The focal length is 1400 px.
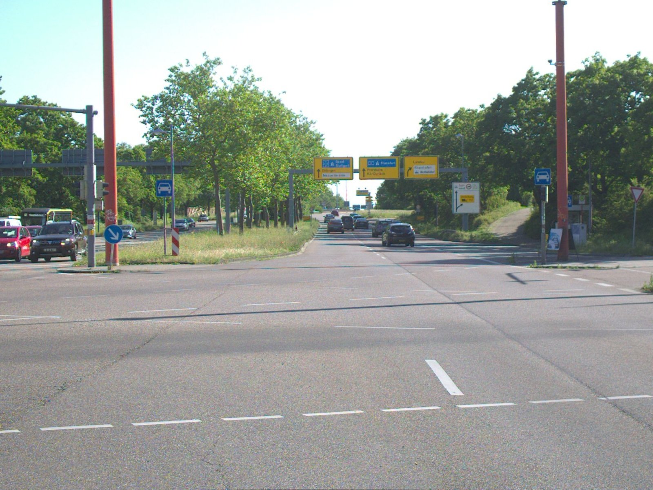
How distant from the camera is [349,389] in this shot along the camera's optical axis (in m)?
13.1

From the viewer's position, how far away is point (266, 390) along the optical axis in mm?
12902

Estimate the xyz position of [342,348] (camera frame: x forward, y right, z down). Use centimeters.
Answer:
(1704, 19, 126)

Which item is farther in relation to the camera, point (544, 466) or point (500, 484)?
point (544, 466)

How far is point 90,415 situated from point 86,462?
6.95 feet

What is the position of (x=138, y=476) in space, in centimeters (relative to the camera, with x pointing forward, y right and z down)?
(868, -117, 143)

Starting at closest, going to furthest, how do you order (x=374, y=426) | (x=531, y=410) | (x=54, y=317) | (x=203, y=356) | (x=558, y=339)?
(x=374, y=426), (x=531, y=410), (x=203, y=356), (x=558, y=339), (x=54, y=317)

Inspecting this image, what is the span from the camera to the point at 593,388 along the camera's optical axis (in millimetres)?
13220

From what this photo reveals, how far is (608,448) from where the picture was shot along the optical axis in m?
9.81

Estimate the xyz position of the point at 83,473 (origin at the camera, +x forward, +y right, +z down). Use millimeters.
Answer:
(8792, -1532, 1429)

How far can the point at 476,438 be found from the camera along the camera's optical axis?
10.3m

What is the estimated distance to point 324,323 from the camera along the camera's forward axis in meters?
21.1

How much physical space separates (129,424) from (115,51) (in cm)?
3829

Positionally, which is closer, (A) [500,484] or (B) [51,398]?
(A) [500,484]

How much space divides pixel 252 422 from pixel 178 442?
1.11 meters

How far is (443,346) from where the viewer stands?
17.4 meters

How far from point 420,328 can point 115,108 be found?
97.0 ft

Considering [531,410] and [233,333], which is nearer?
[531,410]

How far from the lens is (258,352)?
16402 mm

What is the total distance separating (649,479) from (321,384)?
5343 mm

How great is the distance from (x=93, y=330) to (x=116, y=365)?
4.76m

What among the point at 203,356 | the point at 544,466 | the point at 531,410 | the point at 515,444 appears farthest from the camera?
the point at 203,356

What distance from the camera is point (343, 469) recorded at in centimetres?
892
